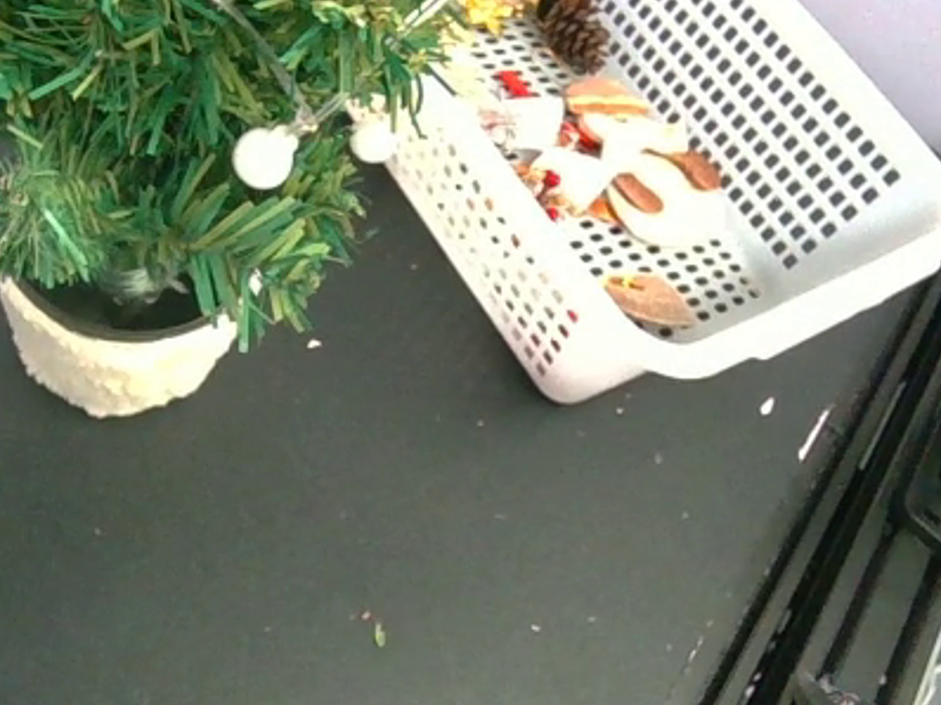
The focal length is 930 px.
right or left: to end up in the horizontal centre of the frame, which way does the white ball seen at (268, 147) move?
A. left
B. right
B. right
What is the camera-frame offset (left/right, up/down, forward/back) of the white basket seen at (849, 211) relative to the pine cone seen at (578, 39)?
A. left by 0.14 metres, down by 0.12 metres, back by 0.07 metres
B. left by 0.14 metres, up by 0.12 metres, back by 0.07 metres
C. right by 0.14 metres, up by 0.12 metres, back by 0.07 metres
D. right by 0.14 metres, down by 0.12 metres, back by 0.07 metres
D. right by 0.14 metres, down by 0.12 metres, back by 0.07 metres
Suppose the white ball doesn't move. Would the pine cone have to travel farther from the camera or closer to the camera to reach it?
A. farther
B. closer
B. closer
